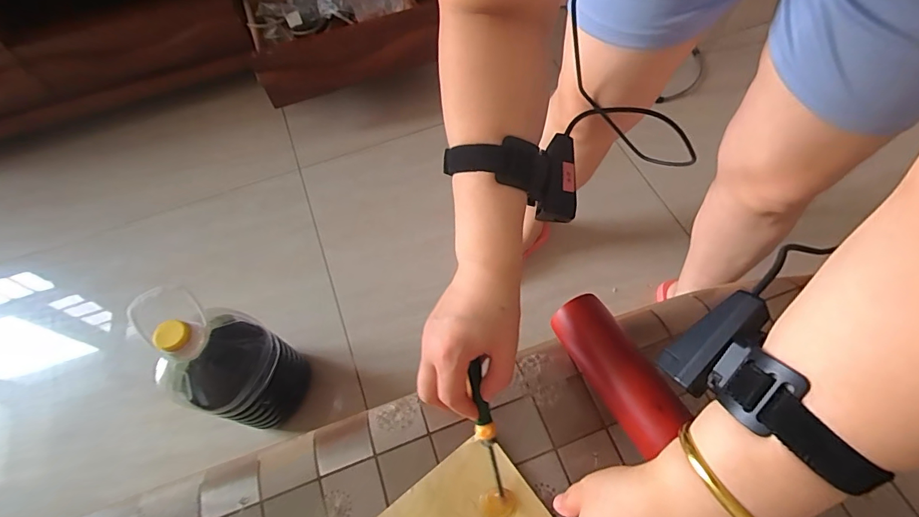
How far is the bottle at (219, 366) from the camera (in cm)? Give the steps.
Edge pixels: (127, 313), (309, 389)
Real span: about 31.8 cm
Apparent span = sqrt((309 - 127)^2 + (389 - 313)^2) = 197 px
Focal length: about 430 px
Distance = focal length * real span / apparent span = 430 * 31.8 / 197 = 69.4 cm
